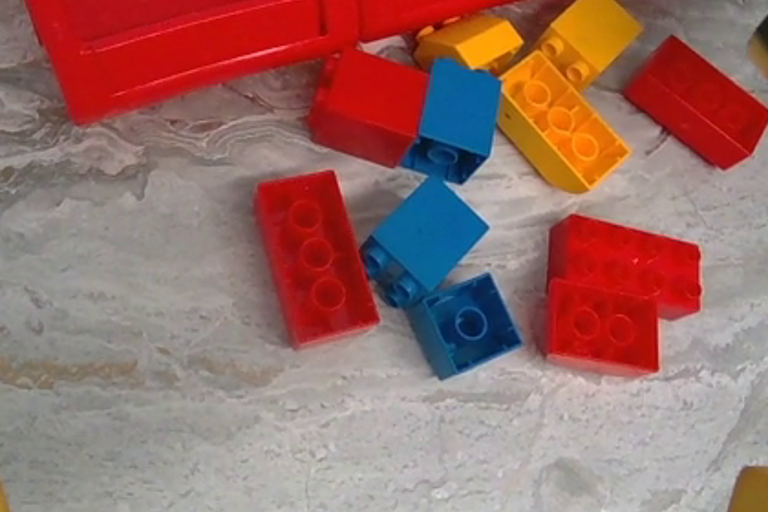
<question>The direction from the red lego located at <684, 94> to the blue lego located at <432, 231> in the image: down or up?</question>
<answer>Down.</answer>
<question>Compared with the red lego located at <684, 94>, which side is the blue lego located at <432, 231> on in the image, left or right?</question>
<answer>Left.</answer>
<question>Would the blue lego located at <432, 231> be narrow enough for fingers opened to 68 mm? Return a boolean.</question>
<answer>True</answer>
<question>Is the red lego located at <684, 94> too wide for the fingers, given they open to 50 mm? Return a boolean.</question>
<answer>False</answer>
